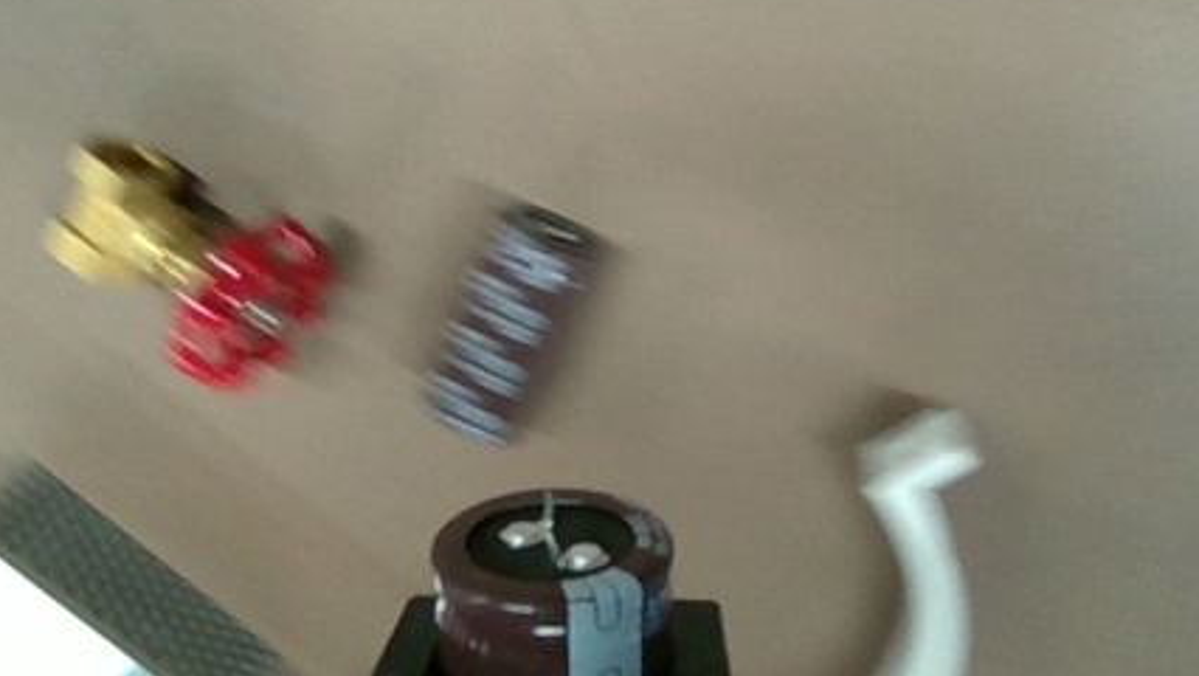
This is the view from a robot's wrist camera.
* **the red valve handle @ (265, 285) span (centimetres):** 5
* **the dark cylindrical capacitor @ (553, 576) or the red valve handle @ (265, 285) nearer camera:** dark cylindrical capacitor
* **the red valve handle @ (265, 285) / the dark cylindrical capacitor @ (553, 576) distance (centimetres):** 18
